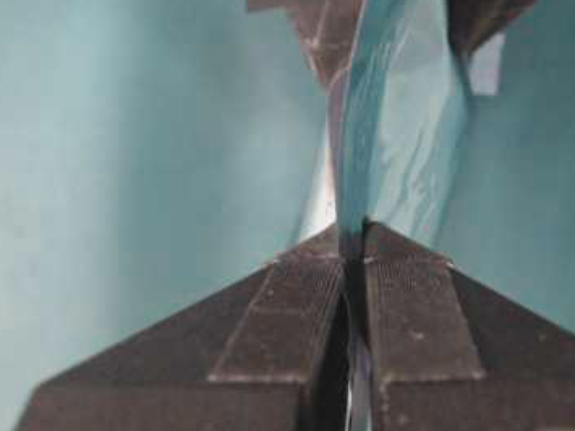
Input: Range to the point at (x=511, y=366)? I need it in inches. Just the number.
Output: 3.7
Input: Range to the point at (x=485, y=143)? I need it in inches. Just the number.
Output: 12.1
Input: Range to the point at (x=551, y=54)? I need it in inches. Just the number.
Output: 11.7
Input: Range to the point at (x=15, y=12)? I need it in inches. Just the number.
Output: 11.1
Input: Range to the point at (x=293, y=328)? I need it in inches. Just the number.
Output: 4.2
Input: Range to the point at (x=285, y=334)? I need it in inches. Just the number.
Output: 4.1
